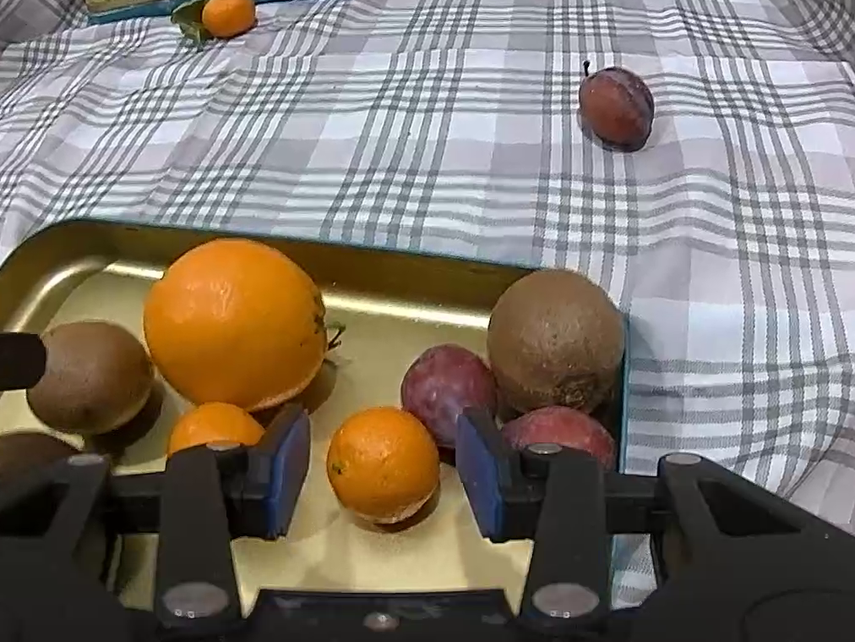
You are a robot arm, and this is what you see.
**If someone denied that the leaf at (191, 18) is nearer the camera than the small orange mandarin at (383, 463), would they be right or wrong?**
Right

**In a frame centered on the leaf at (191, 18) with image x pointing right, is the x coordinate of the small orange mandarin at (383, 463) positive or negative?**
Positive

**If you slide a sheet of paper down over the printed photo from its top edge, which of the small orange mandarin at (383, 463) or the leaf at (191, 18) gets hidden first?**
The leaf

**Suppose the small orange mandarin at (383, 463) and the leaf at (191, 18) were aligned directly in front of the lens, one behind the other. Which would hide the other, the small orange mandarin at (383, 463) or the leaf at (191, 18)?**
The small orange mandarin

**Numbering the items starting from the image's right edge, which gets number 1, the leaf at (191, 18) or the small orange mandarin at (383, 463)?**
The small orange mandarin

